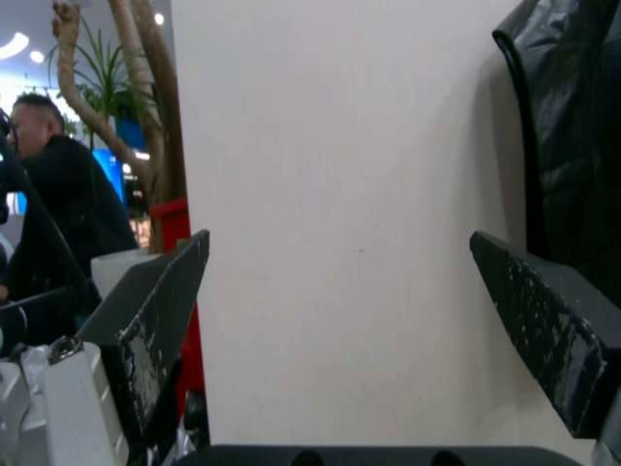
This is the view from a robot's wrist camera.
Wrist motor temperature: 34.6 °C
<question>Please tell me whether the surface at [393, 154] or the surface at [214, 219] is farther from the camera.</question>
<answer>The surface at [214, 219]</answer>
<question>Check whether the distance from the camera to the surface at [555, 21] is below 14 cm. Answer yes or no.</question>
<answer>No</answer>
<question>What's the camera depth reading for the surface at [310, 307]? Round it.</question>
<answer>About 48 cm</answer>
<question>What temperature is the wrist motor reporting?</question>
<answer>34.6 °C</answer>
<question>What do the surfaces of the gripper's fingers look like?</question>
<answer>They are black with pale, scratched and worn patches.</answer>
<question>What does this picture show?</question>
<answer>Two dark gripper fingers frame a plain off-white surface, with a person in dark clothes and a potted plant off to the left and a black, leathery-looking item at the upper right.</answer>
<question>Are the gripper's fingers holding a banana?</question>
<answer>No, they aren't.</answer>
<question>I'd like to know the distance between the wall at [352, 311] and the surface at [214, 219]. Round it.</question>
<answer>About 24 cm</answer>
